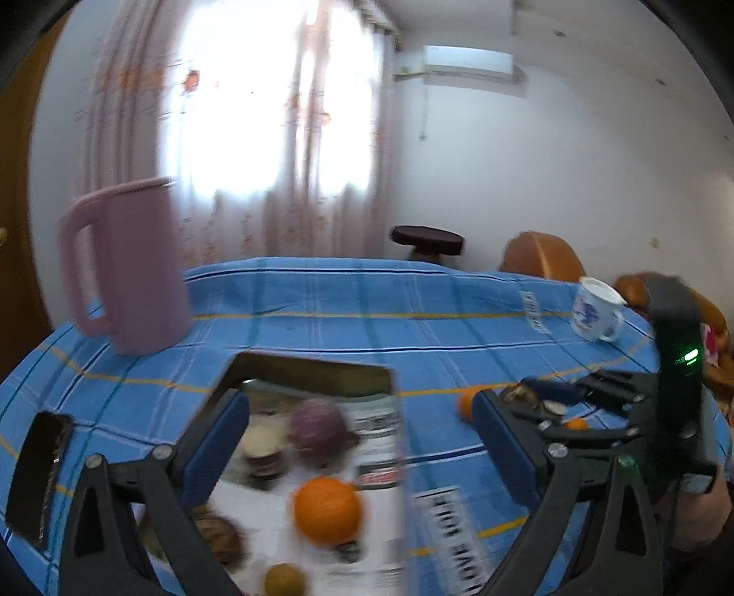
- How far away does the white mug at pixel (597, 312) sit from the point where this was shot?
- 36.6 cm
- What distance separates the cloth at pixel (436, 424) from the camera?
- 23.8 cm
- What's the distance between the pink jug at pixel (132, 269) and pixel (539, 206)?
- 270.4 cm
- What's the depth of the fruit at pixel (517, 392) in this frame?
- 17.9 cm
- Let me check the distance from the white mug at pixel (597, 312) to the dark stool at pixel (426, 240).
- 174.6 cm
